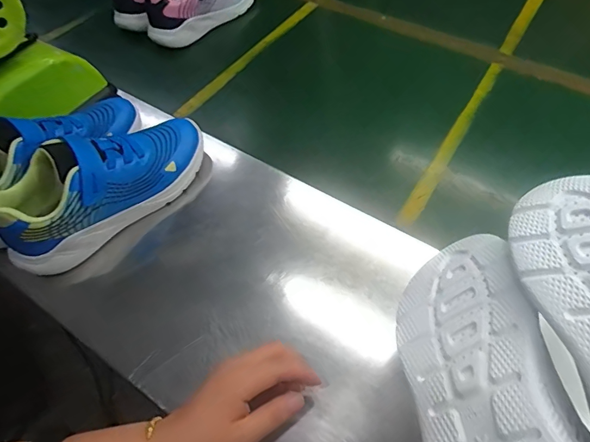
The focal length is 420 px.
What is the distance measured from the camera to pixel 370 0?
1011mm

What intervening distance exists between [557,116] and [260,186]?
2.135 ft

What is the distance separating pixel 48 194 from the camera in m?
0.450

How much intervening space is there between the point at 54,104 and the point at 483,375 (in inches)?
22.52

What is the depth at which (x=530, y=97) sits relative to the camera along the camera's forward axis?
0.584 meters

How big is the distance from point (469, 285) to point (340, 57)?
1073mm

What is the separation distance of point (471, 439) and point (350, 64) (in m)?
1.153

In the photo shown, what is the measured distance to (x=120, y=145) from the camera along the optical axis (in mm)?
474

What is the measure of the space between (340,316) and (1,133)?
29.79 inches

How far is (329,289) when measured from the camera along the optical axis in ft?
3.381

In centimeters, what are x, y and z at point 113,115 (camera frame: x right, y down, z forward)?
(-22.1, -13.2, 53.6)

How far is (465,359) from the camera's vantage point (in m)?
0.240

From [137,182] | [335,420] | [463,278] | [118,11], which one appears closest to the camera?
[463,278]

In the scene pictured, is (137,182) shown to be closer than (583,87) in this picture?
Yes

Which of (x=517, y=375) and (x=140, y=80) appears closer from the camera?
(x=517, y=375)

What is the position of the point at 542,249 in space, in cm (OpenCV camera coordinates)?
(14.5, 1.7, 23.1)

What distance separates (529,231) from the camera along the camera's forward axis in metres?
0.243

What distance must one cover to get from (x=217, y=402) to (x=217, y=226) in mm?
711

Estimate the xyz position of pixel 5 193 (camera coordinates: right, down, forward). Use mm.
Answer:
(-279, -29, 441)

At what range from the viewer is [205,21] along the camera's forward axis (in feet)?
2.337

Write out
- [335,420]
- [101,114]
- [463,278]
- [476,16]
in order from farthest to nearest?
[476,16], [101,114], [335,420], [463,278]

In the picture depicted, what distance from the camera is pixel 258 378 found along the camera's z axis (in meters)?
0.337

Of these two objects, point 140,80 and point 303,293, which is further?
point 303,293
